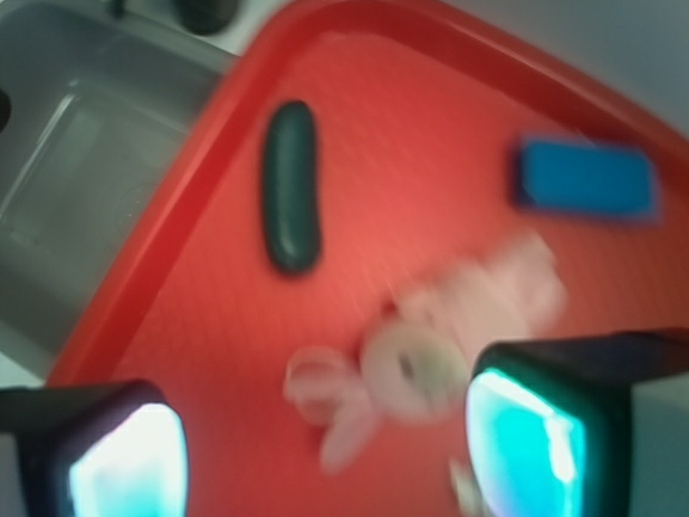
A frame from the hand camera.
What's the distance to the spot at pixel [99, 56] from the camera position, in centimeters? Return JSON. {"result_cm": 20.9}
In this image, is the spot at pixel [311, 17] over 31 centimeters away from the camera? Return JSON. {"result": false}
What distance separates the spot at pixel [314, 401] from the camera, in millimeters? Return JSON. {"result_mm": 168}
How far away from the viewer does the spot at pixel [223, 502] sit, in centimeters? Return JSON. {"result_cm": 16.3}
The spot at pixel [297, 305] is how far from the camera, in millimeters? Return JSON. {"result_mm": 179}
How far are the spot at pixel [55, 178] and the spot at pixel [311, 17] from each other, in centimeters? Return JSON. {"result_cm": 15.9}
